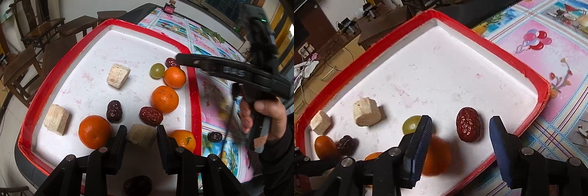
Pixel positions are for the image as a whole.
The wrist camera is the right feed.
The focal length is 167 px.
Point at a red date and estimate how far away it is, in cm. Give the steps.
Pixel: (468, 128)
Opposite edges: (455, 125), (481, 125)
Size in pixels = 481 − 455 = 26 px
Real size ≈ 2.3 cm
Depth = focal length × real size / size in pixels = 167 × 2.3 / 26 = 14.8 cm
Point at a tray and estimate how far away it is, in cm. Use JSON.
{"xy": [520, 67], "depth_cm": 15.9}
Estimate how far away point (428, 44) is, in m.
0.234
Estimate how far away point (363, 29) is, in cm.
103.5
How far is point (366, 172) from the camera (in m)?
0.062
